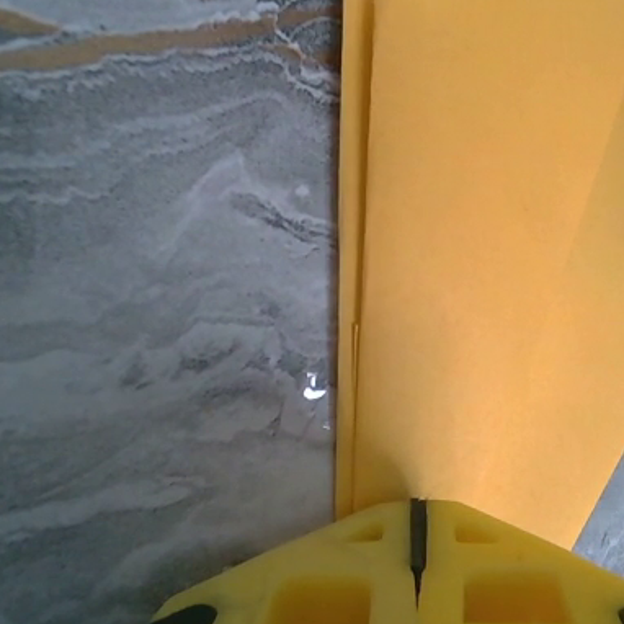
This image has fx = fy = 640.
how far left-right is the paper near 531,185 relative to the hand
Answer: 1.8 centimeters to the right
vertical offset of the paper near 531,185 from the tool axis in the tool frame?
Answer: 4.4 centimeters up
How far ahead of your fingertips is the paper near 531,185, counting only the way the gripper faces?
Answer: 3.0 centimeters
